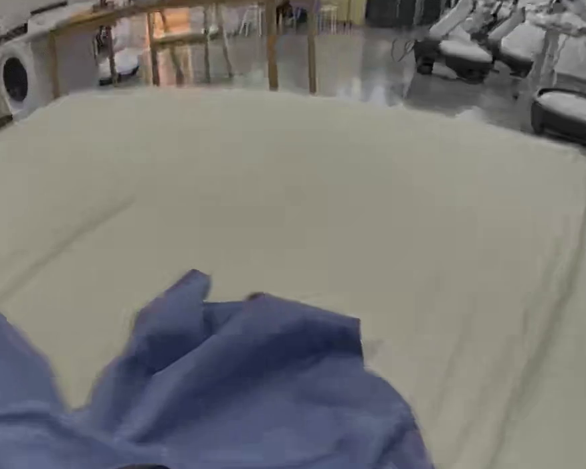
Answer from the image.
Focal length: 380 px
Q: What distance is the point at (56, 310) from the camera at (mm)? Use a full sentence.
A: The point at (56, 310) has a depth from the camera of 301 millimetres.
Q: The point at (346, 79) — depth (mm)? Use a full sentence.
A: The point at (346, 79) lies at roughly 3075 millimetres from the camera.
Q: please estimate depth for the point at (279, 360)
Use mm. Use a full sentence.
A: The point at (279, 360) sits 226 millimetres from the camera.
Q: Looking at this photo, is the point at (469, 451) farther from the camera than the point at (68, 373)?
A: no
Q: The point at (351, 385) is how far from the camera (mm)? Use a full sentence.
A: From where the picture was taken, the point at (351, 385) is about 214 millimetres away.
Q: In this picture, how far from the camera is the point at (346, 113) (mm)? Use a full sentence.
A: From where the picture was taken, the point at (346, 113) is about 700 millimetres away.
